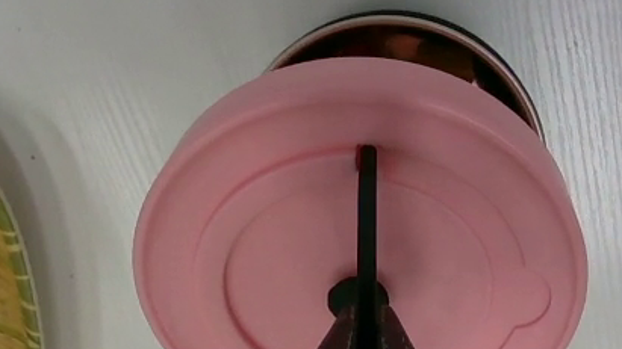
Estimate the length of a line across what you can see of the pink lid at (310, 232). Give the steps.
Physical size ≈ 11.2 cm
Edge pixels: (137, 229), (582, 237)
Size in pixels = √((582 - 137)² + (237 - 229)²) = 445 px
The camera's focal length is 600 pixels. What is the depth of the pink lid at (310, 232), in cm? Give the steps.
Distance = focal length · physical size / size in pixels = 600 · 11.2 / 445 = 15.1 cm
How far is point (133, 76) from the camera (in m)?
0.279
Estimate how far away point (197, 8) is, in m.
0.265
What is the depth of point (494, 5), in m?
0.256
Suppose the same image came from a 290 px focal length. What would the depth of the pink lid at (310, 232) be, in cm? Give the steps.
Distance = focal length · physical size / size in pixels = 290 · 11.2 / 445 = 7.3 cm
